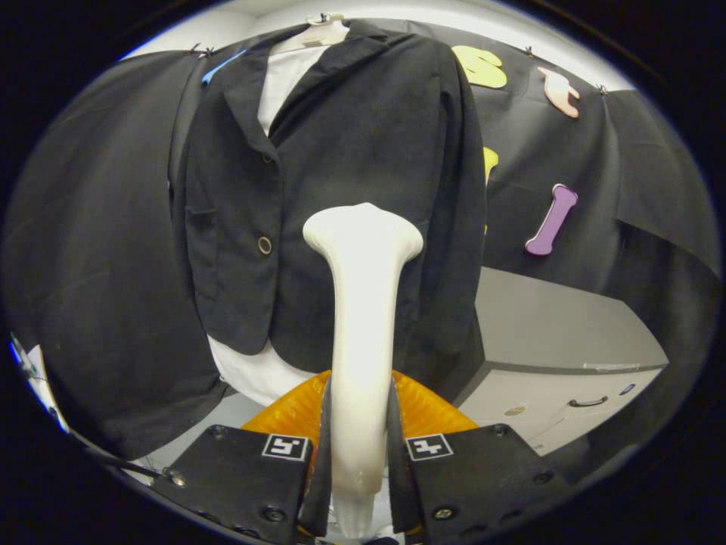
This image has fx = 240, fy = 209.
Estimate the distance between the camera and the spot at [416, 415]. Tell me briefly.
It's roughly 0.087 m from the lens.
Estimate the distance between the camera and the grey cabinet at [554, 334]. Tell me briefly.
It's roughly 0.246 m from the lens.
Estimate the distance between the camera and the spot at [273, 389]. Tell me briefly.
It's roughly 0.370 m from the lens.
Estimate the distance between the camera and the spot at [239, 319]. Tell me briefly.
It's roughly 0.316 m from the lens.
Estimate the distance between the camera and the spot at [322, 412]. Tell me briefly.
It's roughly 0.091 m from the lens.
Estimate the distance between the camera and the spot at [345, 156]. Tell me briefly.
It's roughly 0.235 m from the lens.
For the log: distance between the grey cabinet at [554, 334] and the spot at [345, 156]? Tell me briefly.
0.371 m or so.
